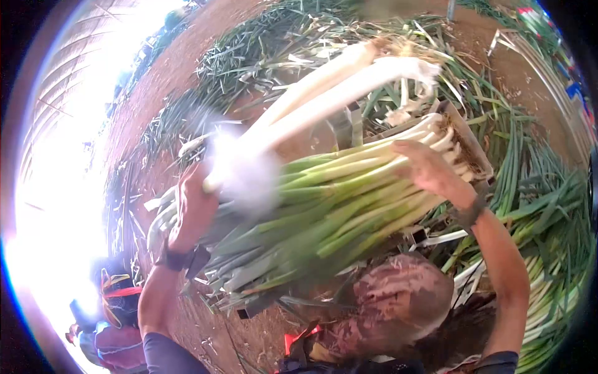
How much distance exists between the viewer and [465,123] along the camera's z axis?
0.39 m

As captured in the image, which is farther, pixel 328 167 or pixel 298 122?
pixel 328 167

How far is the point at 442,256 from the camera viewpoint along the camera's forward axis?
60.1 centimetres

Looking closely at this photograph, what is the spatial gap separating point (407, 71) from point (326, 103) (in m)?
0.09

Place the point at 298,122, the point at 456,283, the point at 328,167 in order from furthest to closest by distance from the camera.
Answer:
the point at 456,283 → the point at 328,167 → the point at 298,122

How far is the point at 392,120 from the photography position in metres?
0.25

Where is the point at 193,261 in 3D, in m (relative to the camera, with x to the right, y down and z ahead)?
(-0.218, 0.131, 0.285)

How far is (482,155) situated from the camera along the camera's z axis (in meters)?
0.38

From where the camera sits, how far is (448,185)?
26.9cm

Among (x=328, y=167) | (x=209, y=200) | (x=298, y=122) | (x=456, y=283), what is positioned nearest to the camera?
(x=298, y=122)

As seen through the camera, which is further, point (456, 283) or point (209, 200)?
point (456, 283)

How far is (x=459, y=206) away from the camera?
0.26 m

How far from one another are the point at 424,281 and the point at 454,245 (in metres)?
0.58

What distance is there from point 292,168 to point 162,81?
312.0cm

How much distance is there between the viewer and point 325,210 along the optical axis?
419 millimetres

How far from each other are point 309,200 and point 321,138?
520 millimetres

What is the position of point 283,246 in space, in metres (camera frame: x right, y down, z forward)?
(-0.061, 0.120, 0.395)

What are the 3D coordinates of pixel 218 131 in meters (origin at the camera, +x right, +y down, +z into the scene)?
(-0.596, -0.374, 1.066)

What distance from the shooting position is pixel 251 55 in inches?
44.21

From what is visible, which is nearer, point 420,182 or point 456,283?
point 420,182

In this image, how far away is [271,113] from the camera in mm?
223

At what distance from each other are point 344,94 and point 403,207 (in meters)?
0.36

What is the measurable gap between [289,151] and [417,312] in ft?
2.67
